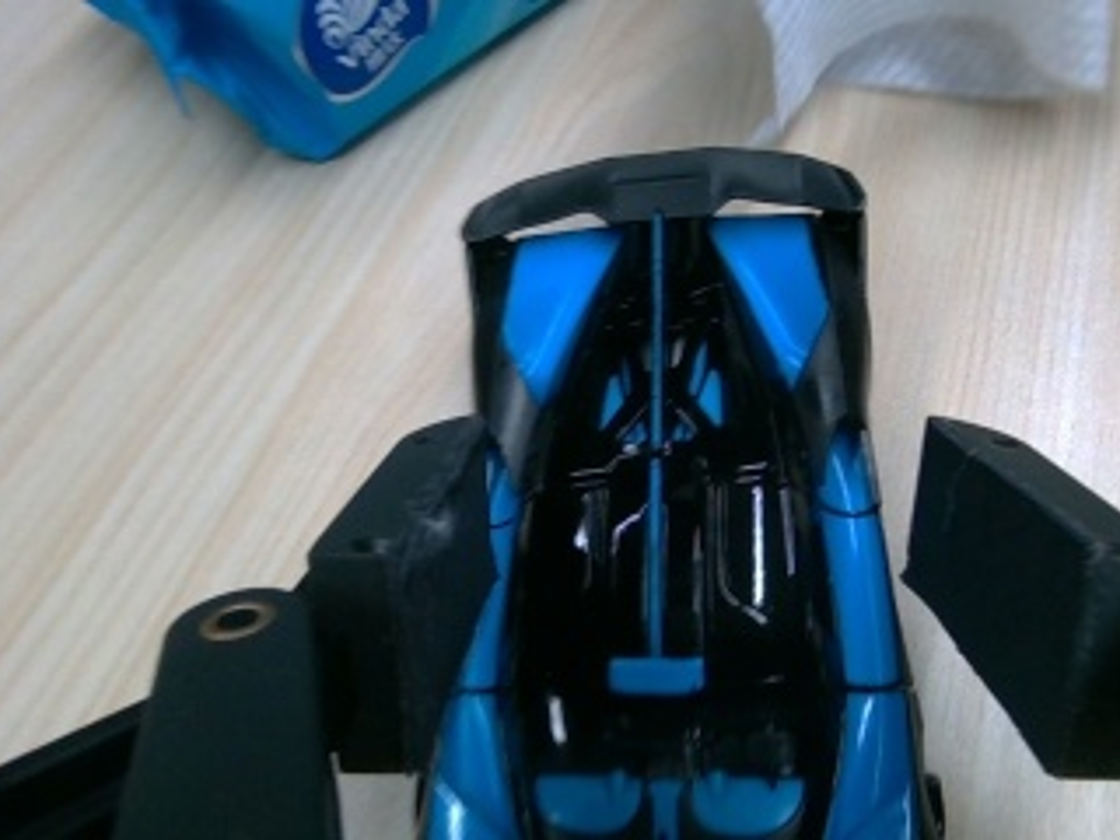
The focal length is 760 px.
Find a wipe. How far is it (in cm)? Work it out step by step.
Position in the image: (953, 47)
Opposite edges: (775, 71), (1107, 71)
Span in the image = 1107 - 775 = 332 px
Physical span ≈ 7.4 cm
Distance from the camera = focal length * physical span / span in the image = 760 * 7.4 / 332 = 16.9 cm
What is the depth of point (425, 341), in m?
0.164
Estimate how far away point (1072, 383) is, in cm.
13.8
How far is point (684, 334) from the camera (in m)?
0.121
